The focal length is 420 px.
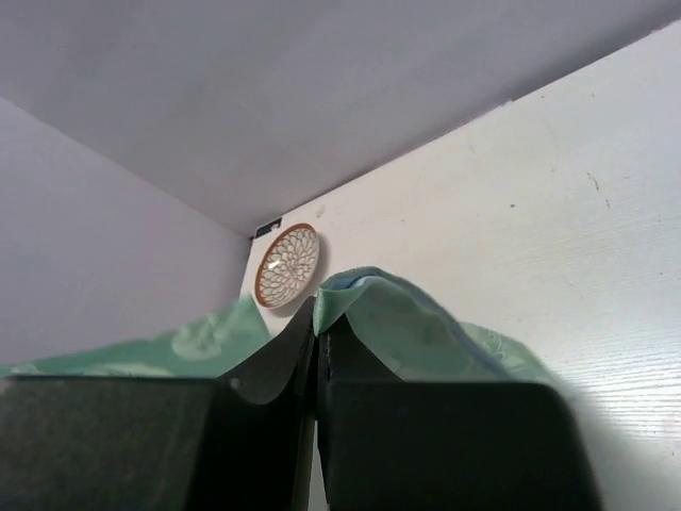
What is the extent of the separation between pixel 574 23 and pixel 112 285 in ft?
3.213

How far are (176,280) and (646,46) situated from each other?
100.2 cm

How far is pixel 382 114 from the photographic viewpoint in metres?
0.790

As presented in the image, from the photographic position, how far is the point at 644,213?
48.1 centimetres

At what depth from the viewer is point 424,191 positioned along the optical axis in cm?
76.2

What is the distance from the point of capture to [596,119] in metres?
0.581

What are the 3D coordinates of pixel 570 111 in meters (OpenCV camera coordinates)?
(0.345, -0.226, 0.619)

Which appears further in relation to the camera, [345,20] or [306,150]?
[306,150]

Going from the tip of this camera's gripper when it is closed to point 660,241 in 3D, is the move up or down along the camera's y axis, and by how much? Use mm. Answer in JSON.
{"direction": "up", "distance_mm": 40}

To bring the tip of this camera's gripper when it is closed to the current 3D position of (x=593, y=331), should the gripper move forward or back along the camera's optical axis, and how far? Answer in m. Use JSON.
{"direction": "forward", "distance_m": 0.314}

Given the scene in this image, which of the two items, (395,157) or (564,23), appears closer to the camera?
(564,23)

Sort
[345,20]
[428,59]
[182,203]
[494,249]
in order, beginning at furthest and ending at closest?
[182,203]
[428,59]
[345,20]
[494,249]

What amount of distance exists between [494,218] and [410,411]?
637mm

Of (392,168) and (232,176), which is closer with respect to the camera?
(392,168)

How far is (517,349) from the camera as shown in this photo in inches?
20.10

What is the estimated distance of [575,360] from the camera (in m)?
0.464

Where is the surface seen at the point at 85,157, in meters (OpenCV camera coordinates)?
(-0.576, -0.237, 0.932)

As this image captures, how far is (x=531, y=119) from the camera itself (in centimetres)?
66.3

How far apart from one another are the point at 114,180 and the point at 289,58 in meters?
0.537

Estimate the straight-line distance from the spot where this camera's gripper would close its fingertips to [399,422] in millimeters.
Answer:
118

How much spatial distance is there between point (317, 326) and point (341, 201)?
2.741 feet

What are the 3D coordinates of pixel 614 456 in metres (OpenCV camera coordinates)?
(0.269, 0.191, 0.404)

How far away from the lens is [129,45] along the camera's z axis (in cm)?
71.3

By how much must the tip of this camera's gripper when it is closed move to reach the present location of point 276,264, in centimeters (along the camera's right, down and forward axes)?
(-14.6, -1.0, 83.5)

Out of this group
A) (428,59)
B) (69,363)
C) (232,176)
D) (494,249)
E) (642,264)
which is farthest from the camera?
(232,176)

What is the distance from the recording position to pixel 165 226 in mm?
1033

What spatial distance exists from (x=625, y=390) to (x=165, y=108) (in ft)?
2.881
